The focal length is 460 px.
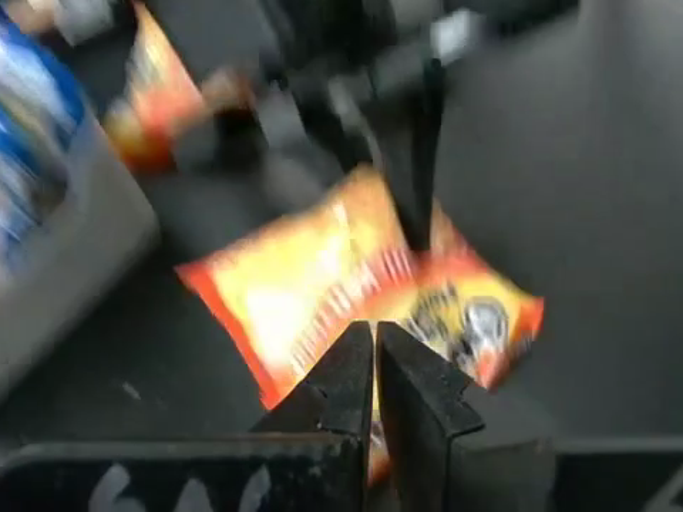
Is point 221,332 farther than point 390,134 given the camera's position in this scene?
Yes

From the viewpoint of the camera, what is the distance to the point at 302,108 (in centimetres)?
20.7

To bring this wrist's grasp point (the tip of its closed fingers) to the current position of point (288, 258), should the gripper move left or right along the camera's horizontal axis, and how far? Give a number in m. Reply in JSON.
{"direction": "left", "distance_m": 0.031}

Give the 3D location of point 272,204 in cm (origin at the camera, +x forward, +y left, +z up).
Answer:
(29.5, 4.5, 3.3)

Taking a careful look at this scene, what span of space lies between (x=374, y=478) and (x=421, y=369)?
141 mm

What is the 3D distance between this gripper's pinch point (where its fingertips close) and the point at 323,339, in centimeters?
7.6

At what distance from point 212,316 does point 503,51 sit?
0.271 meters

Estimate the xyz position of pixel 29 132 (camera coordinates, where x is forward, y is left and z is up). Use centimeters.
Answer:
(22.6, 15.7, 6.2)

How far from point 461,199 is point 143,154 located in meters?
0.225

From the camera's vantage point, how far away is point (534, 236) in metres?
0.248

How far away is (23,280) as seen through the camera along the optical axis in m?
0.232

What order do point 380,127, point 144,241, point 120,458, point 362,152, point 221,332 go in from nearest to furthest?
point 120,458 → point 380,127 → point 362,152 → point 221,332 → point 144,241

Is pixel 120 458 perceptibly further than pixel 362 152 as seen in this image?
No

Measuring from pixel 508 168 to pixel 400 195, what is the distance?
0.111 m

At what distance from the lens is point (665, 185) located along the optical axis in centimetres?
24.9

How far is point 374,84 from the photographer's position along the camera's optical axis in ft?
0.606

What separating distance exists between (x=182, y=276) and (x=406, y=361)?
22.4 centimetres

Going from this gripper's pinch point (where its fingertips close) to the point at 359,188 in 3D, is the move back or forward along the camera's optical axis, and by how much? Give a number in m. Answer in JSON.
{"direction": "forward", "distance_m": 0.100}

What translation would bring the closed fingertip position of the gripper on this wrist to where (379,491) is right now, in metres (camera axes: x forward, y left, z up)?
(0.086, -0.008, -0.080)

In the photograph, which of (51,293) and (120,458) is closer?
(120,458)

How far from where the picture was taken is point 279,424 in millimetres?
60

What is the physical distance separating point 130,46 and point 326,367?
18.83 inches

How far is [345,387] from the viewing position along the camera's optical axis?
70 mm

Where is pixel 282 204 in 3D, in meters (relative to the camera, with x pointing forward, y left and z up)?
(0.294, 0.038, 0.033)

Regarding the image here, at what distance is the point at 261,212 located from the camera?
294mm

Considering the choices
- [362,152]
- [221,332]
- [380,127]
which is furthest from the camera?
[221,332]

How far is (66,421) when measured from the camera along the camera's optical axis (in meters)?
0.240
